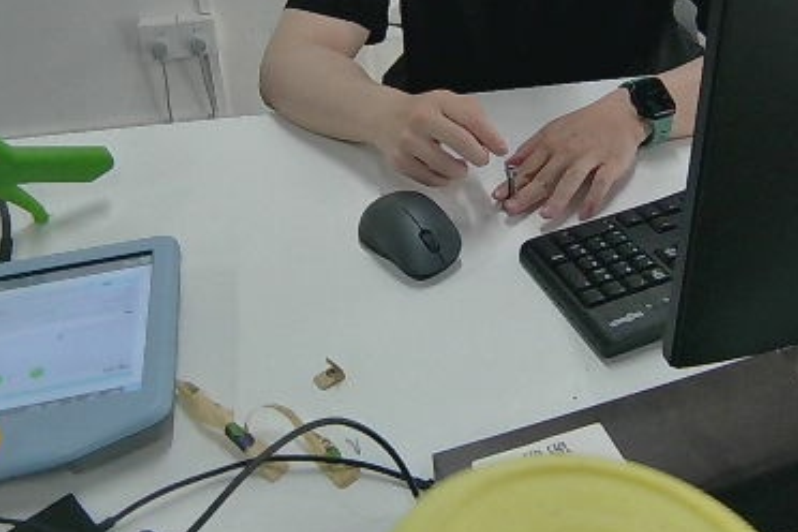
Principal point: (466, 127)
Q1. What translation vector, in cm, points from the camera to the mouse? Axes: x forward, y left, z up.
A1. (82.0, 5.1, -8.2)

